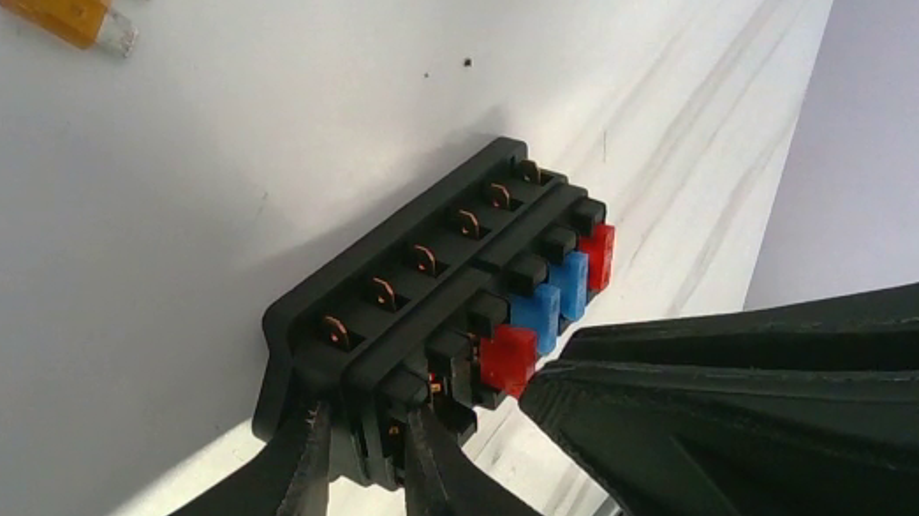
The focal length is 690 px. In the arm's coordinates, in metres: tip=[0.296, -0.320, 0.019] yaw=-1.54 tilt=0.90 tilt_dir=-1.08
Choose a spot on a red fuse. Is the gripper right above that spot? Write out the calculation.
Red fuse: pixel (507, 358)
Going straight down, the gripper lands at: (337, 409)
Gap right in the picture ≈ 0.033 m
Gap up in the picture ≈ 0.006 m
Picture right, in the arm's axes = (cos(yaw), sin(yaw)) = (cos(-1.54), sin(-1.54)) = (0.031, -1.000)
Picture up, in the arm's axes = (-sin(yaw), cos(yaw)) = (1.000, 0.031)
Move = gap right * picture right + gap up * picture up = 0.033 * (0.031, -1.000) + 0.006 * (1.000, 0.031) = (0.007, -0.033) m
New position = tip + move = (0.296, -0.320) + (0.007, -0.033) = (0.303, -0.353) m
Length of the move = sqrt(0.007^2 + (-0.033)^2) = 0.034 m
Lined up (within 0.02 m)? 0.034 >= 0.02, so no
